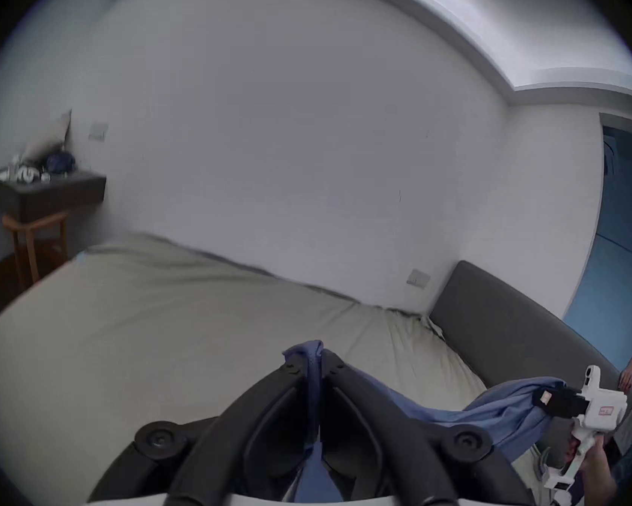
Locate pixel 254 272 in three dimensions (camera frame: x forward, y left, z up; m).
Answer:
(1.112, 0.328, -0.103)

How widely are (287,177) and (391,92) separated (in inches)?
28.76

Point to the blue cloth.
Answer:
(314, 368)

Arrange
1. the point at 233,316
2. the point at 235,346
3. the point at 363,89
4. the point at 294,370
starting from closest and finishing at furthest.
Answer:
the point at 294,370 < the point at 235,346 < the point at 233,316 < the point at 363,89

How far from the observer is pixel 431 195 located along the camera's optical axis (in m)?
1.109

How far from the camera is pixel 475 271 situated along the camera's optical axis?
1098mm

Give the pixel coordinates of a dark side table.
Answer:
(47, 192)

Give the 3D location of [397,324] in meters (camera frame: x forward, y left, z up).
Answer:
(1.135, -0.471, -0.409)

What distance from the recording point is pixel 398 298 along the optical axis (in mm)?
1308

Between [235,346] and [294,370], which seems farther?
[235,346]

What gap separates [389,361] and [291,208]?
83.0 centimetres

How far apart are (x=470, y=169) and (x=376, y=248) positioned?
0.833 meters

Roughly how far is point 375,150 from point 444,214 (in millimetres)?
583

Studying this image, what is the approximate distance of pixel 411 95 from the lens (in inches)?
35.27

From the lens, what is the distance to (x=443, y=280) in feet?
4.327

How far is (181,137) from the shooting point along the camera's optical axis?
2.709 feet

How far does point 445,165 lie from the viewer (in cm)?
105.4

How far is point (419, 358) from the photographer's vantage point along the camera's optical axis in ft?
2.813

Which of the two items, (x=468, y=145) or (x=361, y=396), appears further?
(x=468, y=145)
